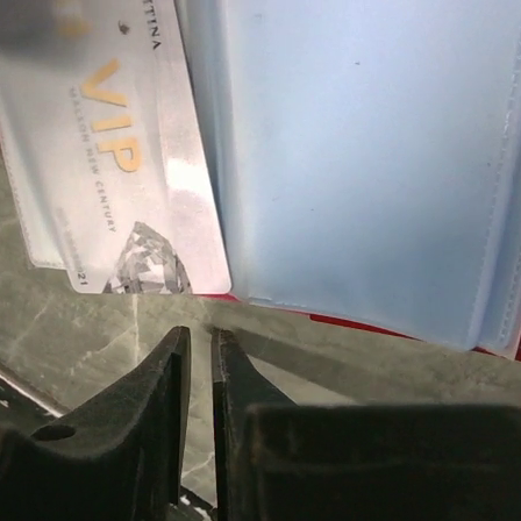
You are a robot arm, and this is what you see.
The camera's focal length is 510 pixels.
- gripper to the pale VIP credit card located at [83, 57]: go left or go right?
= left
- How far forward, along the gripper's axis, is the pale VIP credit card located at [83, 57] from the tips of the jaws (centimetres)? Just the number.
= 4
